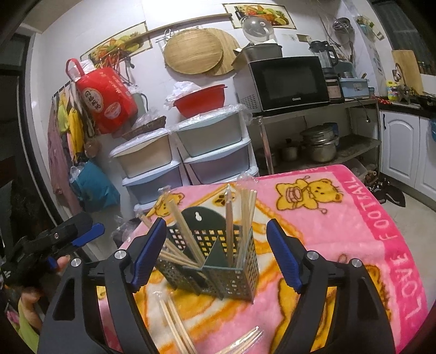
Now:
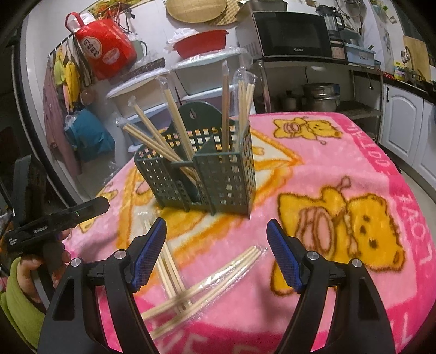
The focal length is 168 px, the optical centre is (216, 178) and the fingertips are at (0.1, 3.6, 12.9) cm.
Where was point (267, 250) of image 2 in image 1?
[267, 330]
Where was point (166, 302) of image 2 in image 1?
out of view
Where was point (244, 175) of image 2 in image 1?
[247, 278]
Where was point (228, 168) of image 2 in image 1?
[233, 275]
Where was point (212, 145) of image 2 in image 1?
[218, 247]
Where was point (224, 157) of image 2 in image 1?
[229, 270]
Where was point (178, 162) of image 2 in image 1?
[188, 266]
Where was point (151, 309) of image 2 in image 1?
out of view
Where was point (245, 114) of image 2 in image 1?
[248, 223]
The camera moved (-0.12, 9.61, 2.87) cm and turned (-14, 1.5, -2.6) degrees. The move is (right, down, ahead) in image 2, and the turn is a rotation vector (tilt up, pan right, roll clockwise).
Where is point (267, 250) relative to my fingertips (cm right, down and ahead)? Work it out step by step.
Same point in image 1: (267, 330)
Lens distortion: too large to triangulate
Depth: about 18.9 cm
Right of the camera: about 6.4 cm
Down from the camera: about 9.0 cm
From the fingertips = (right, down, depth) - fingertips = (6.4, 9.0, 18.9) - (0.1, 3.6, 12.9) = (6.3, 5.4, 6.0) cm
If I closed now, would that point be between the fingertips? no
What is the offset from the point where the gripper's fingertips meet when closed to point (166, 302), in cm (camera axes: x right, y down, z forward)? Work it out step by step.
Same point in image 1: out of view, so can't triangulate
Depth: about 14.9 cm
Right of the camera: about -5.8 cm
Down from the camera: about 14.5 cm
From the fingertips = (right, down, depth) - fingertips = (-5.8, 14.5, 14.9) - (0.1, 3.6, 12.9) = (-5.9, 10.9, 2.0) cm
If I closed now, would that point be between the fingertips? no
